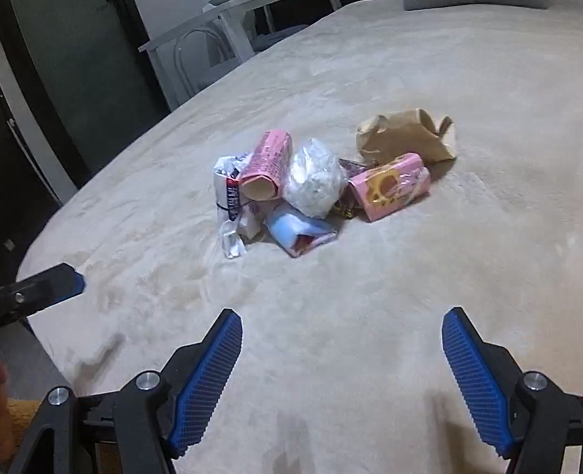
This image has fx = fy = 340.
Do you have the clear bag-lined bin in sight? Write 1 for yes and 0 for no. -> 0
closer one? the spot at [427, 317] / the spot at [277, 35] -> The spot at [427, 317]
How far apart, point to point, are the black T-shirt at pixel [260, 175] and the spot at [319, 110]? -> No black T-shirt in view
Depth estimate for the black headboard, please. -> Not in the image
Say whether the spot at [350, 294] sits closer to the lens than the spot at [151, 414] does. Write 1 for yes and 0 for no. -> 0
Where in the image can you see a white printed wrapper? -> [229, 201]
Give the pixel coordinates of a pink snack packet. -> [390, 185]
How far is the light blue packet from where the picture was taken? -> 263 millimetres
